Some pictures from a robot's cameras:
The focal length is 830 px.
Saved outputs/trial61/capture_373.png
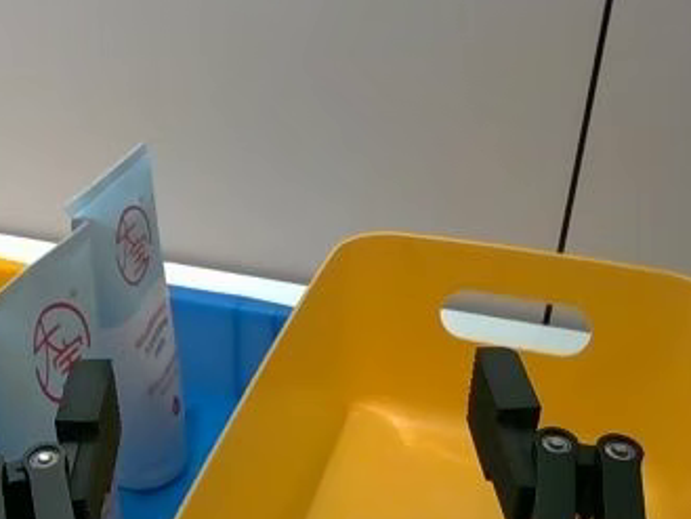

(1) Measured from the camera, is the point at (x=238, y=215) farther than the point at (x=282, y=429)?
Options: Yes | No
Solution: Yes
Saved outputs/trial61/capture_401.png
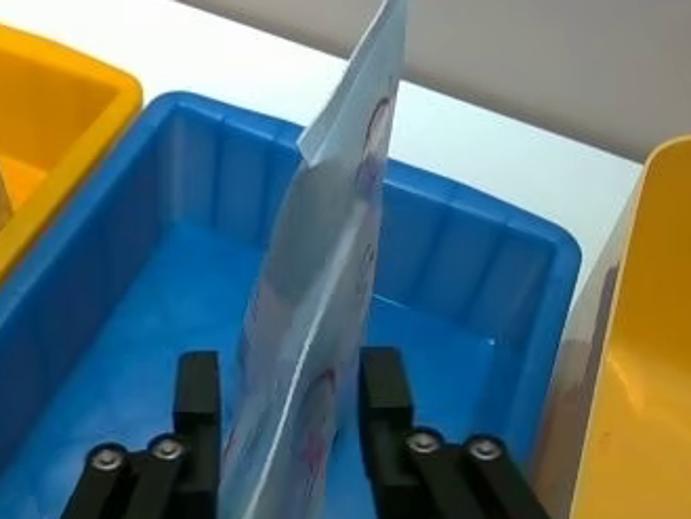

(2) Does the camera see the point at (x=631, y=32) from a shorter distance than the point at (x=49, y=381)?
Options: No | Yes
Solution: No
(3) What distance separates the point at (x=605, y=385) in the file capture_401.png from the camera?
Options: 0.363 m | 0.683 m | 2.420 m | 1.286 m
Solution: 0.363 m
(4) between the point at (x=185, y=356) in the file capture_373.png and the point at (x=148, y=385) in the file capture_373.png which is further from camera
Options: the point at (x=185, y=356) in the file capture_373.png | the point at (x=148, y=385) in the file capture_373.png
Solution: the point at (x=185, y=356) in the file capture_373.png
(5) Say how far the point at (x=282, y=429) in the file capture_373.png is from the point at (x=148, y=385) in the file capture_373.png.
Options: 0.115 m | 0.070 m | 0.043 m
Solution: 0.070 m
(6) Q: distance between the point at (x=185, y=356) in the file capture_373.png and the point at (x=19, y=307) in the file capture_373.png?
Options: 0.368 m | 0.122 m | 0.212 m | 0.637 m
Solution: 0.212 m
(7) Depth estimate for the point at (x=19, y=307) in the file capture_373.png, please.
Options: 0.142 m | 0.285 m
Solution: 0.285 m
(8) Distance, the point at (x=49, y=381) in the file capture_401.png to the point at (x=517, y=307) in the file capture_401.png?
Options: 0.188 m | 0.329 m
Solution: 0.188 m
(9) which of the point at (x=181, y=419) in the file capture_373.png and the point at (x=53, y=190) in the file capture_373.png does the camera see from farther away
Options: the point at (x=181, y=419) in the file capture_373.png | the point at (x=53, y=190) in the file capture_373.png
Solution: the point at (x=53, y=190) in the file capture_373.png
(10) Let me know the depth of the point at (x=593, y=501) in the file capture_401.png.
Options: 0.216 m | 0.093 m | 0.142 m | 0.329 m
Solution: 0.329 m
